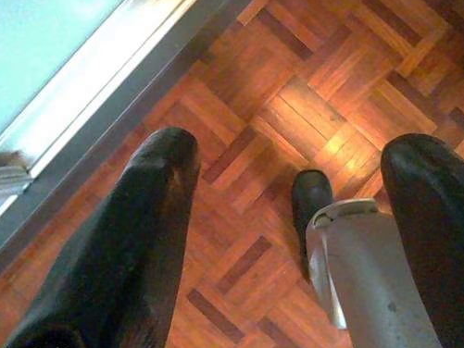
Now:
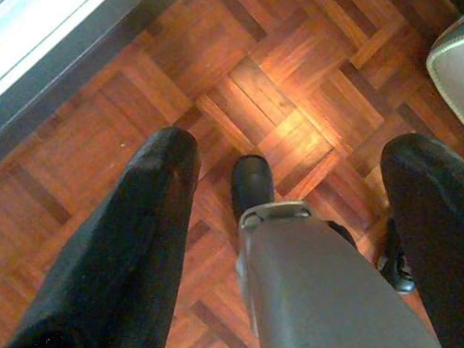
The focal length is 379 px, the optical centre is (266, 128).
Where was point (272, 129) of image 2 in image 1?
[325, 143]
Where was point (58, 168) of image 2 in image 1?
hidden
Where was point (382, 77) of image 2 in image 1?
[430, 84]
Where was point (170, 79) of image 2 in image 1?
[224, 103]
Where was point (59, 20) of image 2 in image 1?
[126, 59]
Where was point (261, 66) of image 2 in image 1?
[309, 83]
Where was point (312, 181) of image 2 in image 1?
[369, 191]
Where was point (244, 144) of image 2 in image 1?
[299, 160]
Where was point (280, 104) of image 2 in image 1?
[330, 118]
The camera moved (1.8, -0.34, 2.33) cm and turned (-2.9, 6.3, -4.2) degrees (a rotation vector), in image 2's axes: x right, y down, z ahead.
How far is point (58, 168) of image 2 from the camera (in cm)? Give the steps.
Same point in image 1: hidden, so can't triangulate
Depth by eye ~ 62.6 cm
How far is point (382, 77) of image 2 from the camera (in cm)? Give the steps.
Same point in image 1: (430, 84)
Lens distortion: small
Without the rotation = (430, 84) rotated by (2.9, -6.3, 4.2) degrees = (387, 77)
Disparity in x = 387 - 382 = 5 px, too small to triangulate
Depth by eye ~ 67.4 cm
